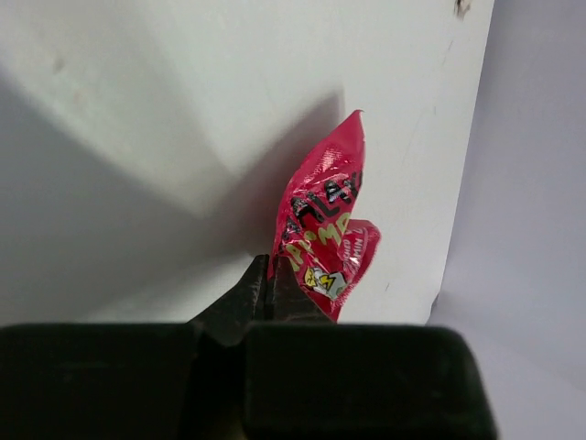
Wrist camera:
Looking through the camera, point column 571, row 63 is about 272 millimeters away.
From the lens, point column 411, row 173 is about 279 millimeters away.
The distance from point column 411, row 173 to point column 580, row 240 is 297 millimeters.
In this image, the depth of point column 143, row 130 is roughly 94 millimeters.
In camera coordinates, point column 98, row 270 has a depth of 102 millimeters.
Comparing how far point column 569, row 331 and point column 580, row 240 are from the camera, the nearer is point column 580, row 240.
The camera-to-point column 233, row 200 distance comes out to 133 millimeters.
